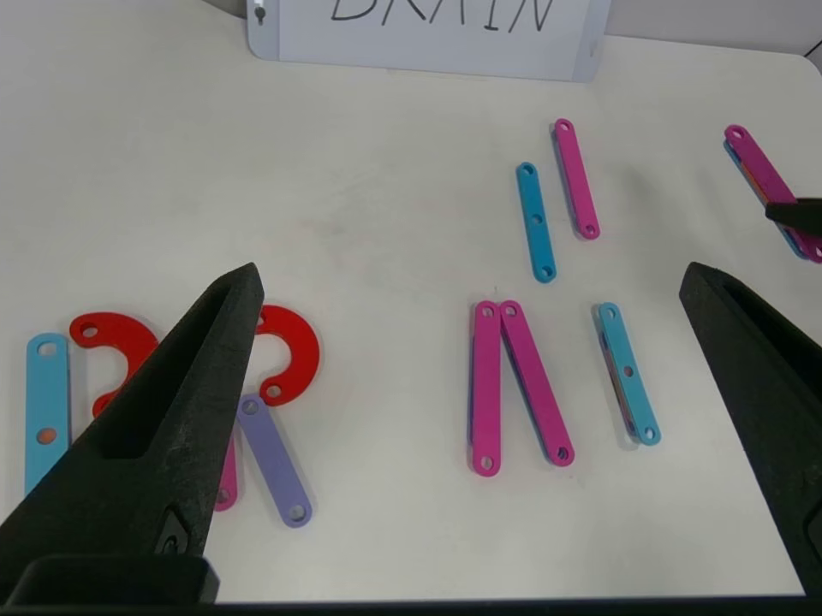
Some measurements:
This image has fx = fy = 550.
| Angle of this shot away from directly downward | 28° |
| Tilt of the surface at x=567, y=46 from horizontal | 51° |
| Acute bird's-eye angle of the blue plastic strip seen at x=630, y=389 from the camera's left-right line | 80° |
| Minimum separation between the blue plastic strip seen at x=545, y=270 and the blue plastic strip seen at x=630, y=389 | 1.7 in |
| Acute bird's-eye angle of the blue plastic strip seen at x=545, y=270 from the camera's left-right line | 85° |
